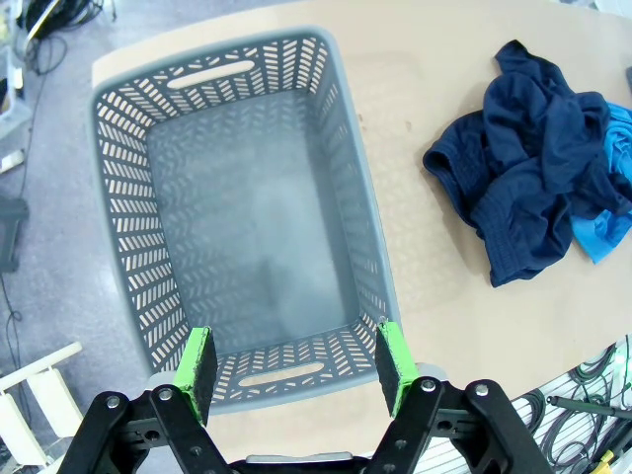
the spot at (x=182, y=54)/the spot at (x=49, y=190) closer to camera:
spot at (x=182, y=54)
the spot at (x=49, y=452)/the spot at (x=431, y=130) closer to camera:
spot at (x=431, y=130)
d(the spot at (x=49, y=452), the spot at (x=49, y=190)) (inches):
48.7
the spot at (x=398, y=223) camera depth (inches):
15.9
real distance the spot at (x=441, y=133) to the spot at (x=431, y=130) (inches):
0.6
